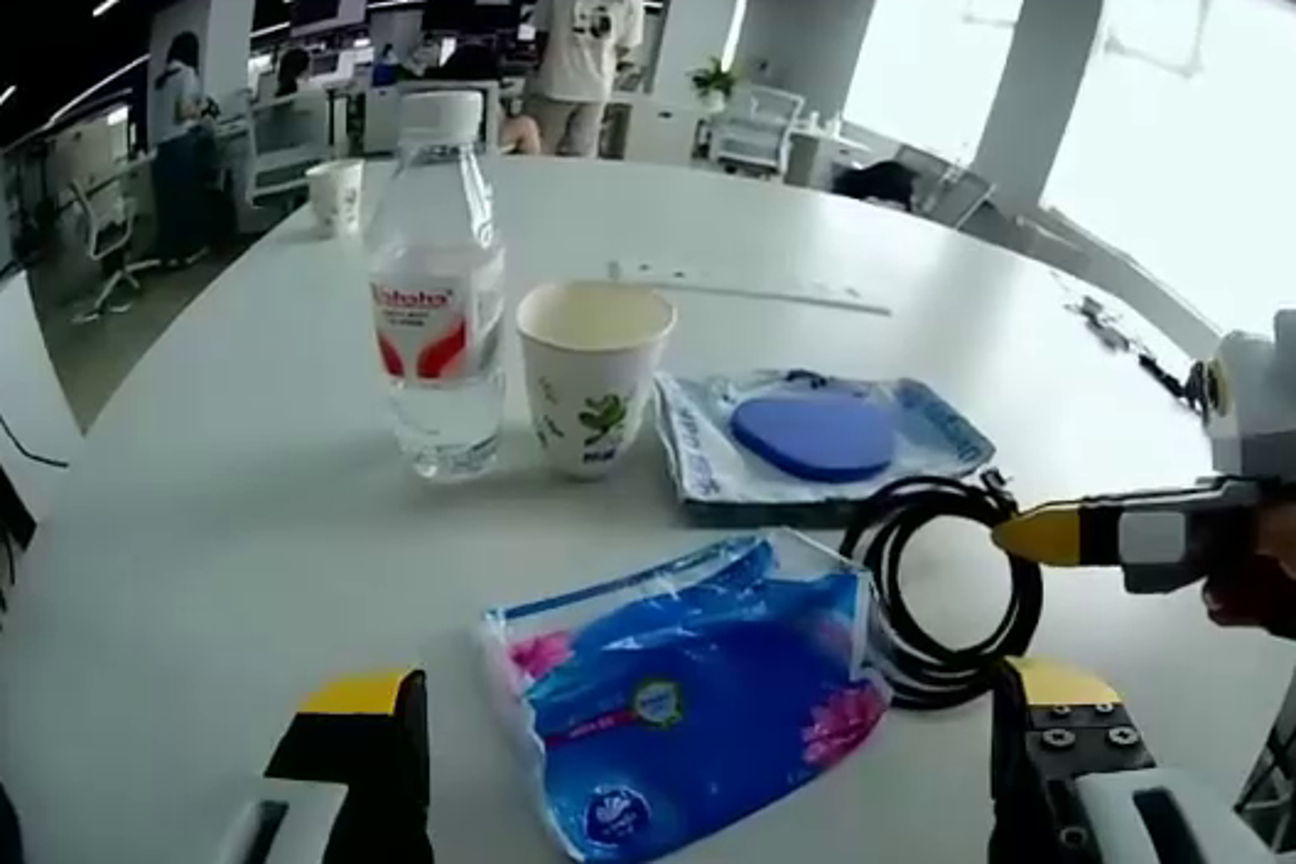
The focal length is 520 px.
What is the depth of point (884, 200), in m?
2.197
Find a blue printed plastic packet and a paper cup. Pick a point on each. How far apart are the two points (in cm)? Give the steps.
Blue printed plastic packet: at (678, 693), depth: about 15.9 cm
Paper cup: at (607, 386), depth: about 21.5 cm
Offset in the image plane: about 11.2 cm
Depth offset = 21.5 - 15.9 = 5.6 cm
Distance = sqrt(offset in the image plane^2 + depth offset^2) = sqrt(11.2^2 + 5.6^2) = 12.5 cm
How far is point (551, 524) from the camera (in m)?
0.231
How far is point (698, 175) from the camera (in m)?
0.865
